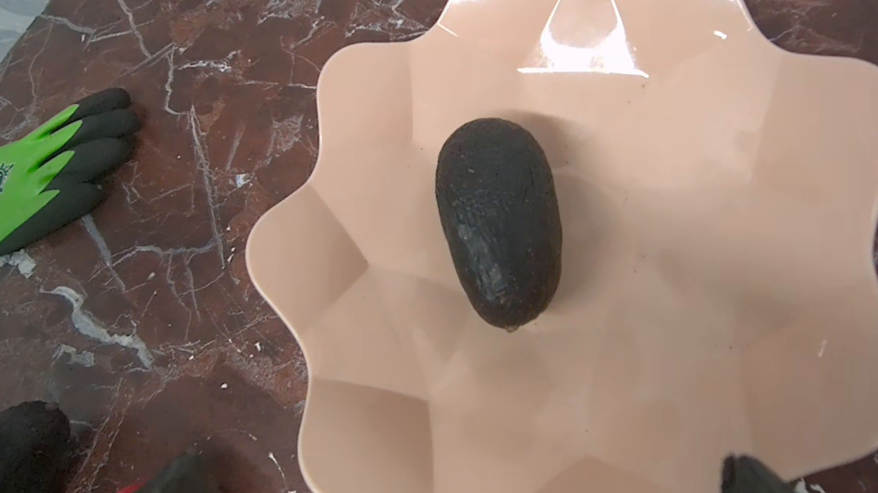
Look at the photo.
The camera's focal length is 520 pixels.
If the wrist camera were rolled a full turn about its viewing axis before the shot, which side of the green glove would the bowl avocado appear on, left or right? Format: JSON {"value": "right"}
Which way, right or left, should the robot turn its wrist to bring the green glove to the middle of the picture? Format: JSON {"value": "left"}
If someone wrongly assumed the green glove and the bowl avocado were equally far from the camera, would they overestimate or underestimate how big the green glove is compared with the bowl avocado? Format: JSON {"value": "underestimate"}
